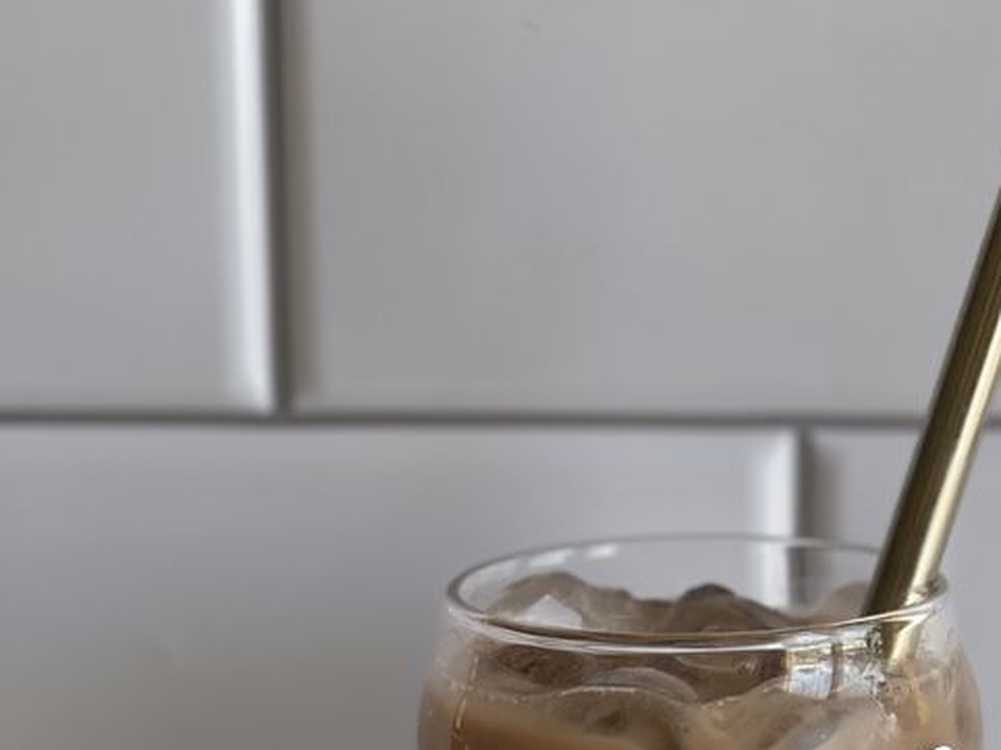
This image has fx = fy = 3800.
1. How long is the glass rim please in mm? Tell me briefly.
67 millimetres.
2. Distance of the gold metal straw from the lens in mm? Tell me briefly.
The gold metal straw sits about 509 millimetres away.
